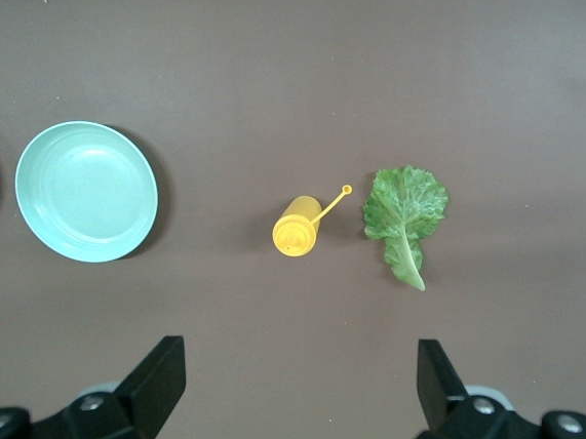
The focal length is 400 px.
Query: If I poke the right side of the green lettuce leaf at x=406, y=201, as seen in the image, does it move closer to the yellow squeeze bottle at x=298, y=227?
[A] no
[B] yes
Result: [B]
Query: Consider two statements: the green lettuce leaf at x=406, y=201 is to the right of the yellow squeeze bottle at x=298, y=227, and the green lettuce leaf at x=406, y=201 is to the left of the yellow squeeze bottle at x=298, y=227. Which statement holds, the first claim or the second claim?
[A] the second claim
[B] the first claim
Result: [B]
